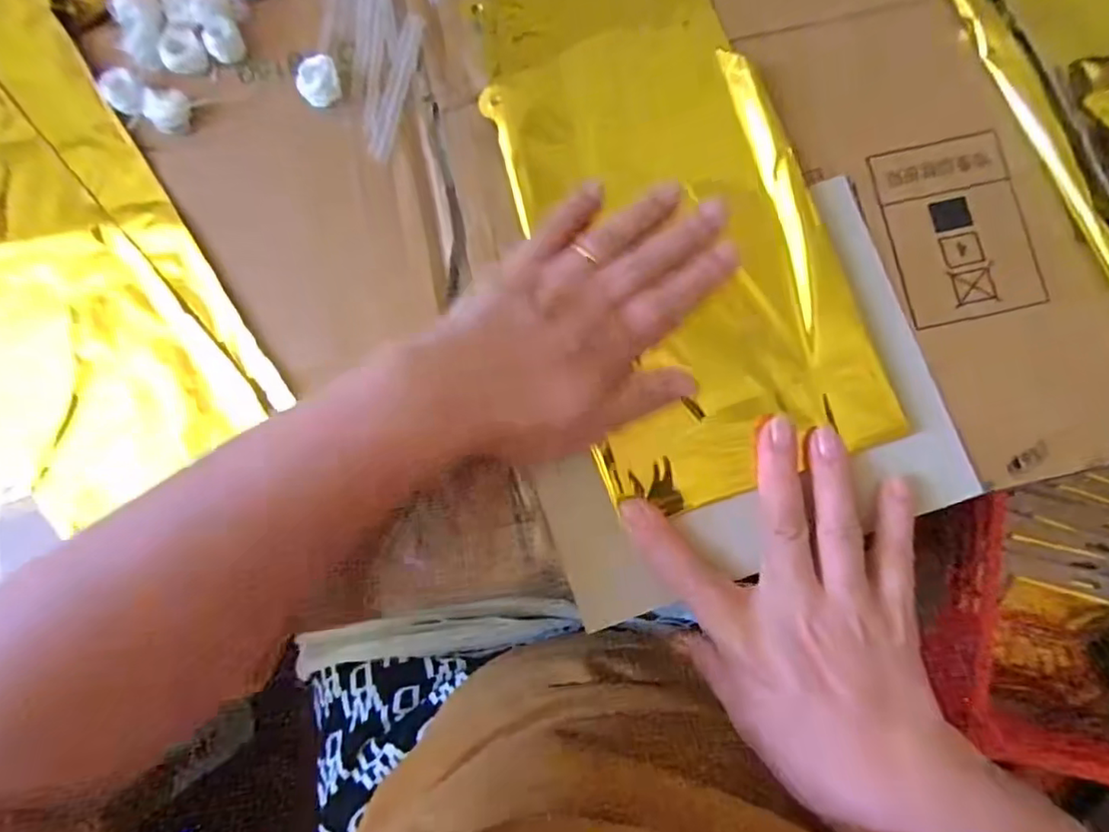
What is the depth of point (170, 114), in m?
0.304
